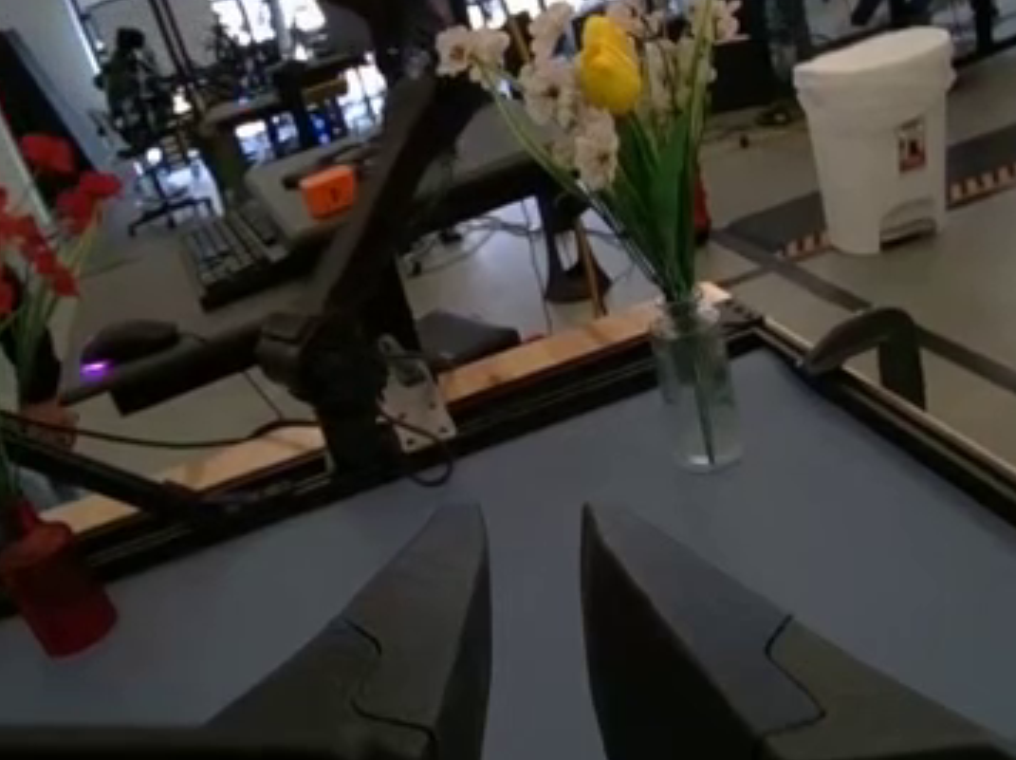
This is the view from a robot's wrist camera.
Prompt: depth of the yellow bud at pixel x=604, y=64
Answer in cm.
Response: Roughly 51.6 centimetres

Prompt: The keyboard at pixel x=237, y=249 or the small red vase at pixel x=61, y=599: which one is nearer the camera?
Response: The small red vase

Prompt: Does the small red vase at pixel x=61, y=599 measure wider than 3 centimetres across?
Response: Yes

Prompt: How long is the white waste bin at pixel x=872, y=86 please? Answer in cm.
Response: Roughly 62.7 centimetres

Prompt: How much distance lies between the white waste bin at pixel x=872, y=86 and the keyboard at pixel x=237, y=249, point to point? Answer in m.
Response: Roughly 2.287 metres

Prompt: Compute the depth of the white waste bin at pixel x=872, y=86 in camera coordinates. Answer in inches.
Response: Roughly 109.0 inches

